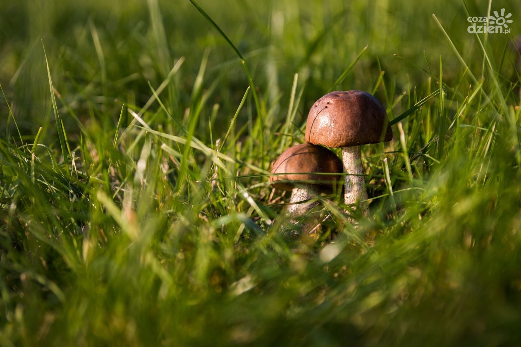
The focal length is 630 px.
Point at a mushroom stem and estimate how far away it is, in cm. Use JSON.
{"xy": [354, 178], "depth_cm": 46.0}
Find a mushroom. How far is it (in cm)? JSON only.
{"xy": [348, 133], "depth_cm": 42.7}
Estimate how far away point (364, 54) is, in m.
0.684
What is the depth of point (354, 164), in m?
0.456
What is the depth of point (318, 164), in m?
0.456
